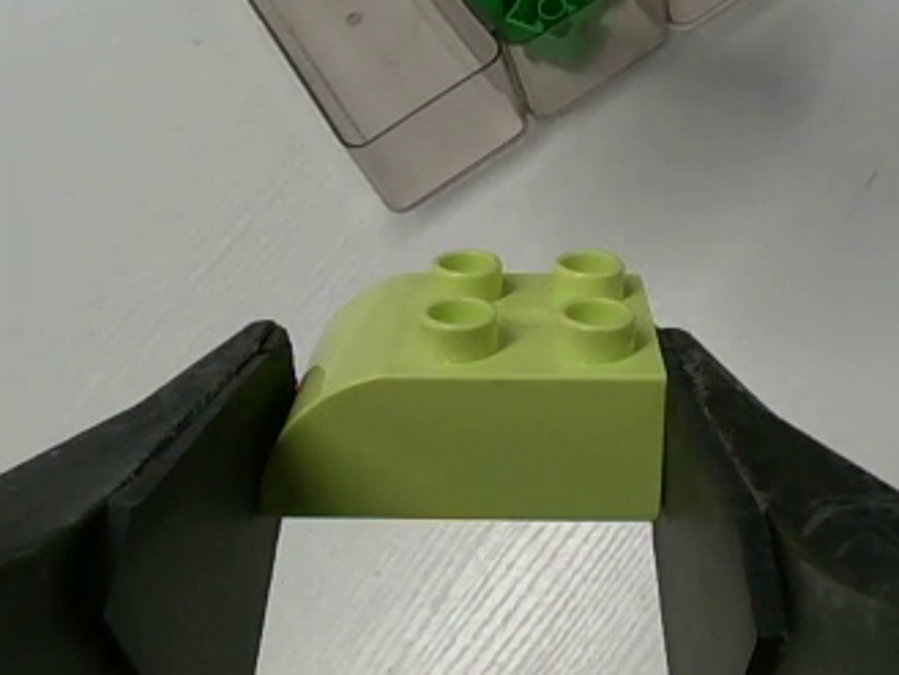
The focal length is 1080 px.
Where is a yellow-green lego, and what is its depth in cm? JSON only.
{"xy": [476, 386], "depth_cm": 11.9}
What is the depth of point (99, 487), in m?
0.089
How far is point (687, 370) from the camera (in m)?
0.123
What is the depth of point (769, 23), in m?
0.493
